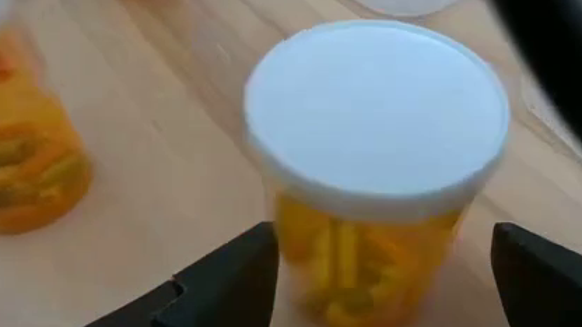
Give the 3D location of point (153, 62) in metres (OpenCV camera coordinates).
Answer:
(-0.056, -0.042, 0.196)

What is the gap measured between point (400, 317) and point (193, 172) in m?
0.08

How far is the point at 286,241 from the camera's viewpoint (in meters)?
0.09

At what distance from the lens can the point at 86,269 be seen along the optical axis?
135 mm

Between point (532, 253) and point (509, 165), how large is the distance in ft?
0.24

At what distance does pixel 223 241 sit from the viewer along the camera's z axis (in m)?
0.14

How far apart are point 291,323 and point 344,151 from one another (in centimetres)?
6.7

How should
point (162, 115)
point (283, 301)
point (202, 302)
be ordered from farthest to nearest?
point (162, 115) → point (283, 301) → point (202, 302)

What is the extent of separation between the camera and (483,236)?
0.13 meters

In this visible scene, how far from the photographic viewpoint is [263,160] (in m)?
0.07

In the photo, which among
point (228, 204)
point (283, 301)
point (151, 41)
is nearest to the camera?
point (283, 301)

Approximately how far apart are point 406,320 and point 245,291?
55 millimetres

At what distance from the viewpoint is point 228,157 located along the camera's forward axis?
0.16m

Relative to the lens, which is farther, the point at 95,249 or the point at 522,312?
the point at 95,249

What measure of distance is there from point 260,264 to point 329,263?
0.01 meters

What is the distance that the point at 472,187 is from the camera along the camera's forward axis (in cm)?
6.7

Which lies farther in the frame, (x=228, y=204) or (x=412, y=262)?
(x=228, y=204)

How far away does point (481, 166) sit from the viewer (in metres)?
0.07

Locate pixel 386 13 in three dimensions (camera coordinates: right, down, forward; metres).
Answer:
(0.045, -0.071, 0.208)

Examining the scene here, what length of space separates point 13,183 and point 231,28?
4.42 inches

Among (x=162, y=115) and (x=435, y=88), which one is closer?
(x=435, y=88)

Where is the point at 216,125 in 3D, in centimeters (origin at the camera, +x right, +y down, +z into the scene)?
(-2.7, -1.4, 17.0)

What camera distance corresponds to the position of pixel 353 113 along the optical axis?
75mm
